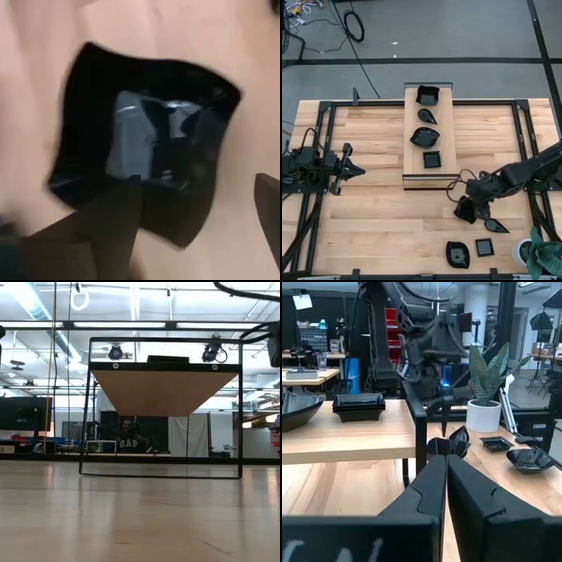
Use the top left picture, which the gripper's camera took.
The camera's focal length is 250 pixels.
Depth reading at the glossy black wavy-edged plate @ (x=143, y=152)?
Approximately 4.5 in.
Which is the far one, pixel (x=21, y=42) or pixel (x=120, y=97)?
Pixel (x=21, y=42) lies farther out.
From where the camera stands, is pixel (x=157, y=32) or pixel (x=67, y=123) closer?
pixel (x=67, y=123)
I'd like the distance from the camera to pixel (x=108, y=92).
4.8 in.
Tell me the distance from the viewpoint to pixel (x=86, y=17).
Estimated at 6.6 in.
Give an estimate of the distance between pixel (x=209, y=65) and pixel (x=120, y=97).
It's about 2.4 in.
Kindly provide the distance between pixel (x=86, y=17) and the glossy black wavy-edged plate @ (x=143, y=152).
4.1 in or so.
